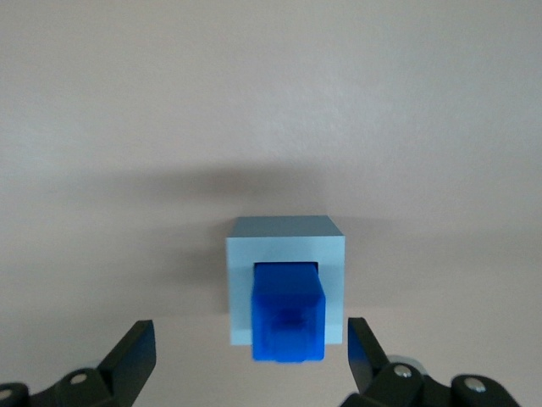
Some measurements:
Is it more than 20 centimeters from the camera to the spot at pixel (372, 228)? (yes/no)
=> Yes.
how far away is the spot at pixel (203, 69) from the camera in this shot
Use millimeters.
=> Roughly 302 millimeters.
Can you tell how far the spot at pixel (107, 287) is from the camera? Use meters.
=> Roughly 0.337 meters.
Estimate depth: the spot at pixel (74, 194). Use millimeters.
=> Roughly 320 millimeters.
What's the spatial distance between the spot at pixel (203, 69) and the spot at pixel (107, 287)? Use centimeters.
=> Roughly 24.0 centimeters.
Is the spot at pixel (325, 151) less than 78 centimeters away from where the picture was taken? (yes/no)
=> Yes.
